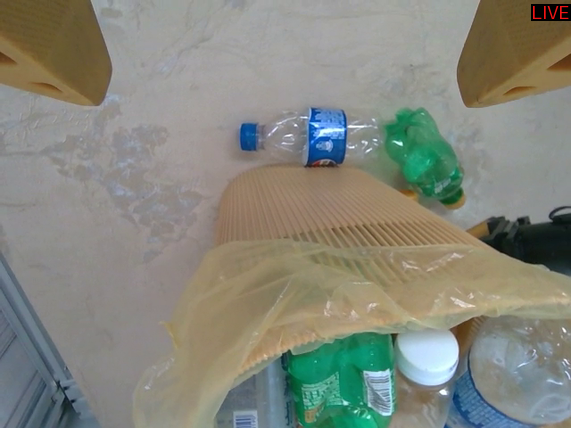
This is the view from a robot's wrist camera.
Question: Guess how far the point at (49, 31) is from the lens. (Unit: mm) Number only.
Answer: 71

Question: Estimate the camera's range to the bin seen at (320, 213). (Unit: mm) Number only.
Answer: 264

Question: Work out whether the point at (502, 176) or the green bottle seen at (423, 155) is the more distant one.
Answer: point at (502, 176)

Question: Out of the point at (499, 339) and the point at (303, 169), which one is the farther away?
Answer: point at (303, 169)

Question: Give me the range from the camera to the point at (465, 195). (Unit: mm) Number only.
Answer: 465

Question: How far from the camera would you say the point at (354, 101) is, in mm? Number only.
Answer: 408

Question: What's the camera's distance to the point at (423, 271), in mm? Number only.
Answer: 174

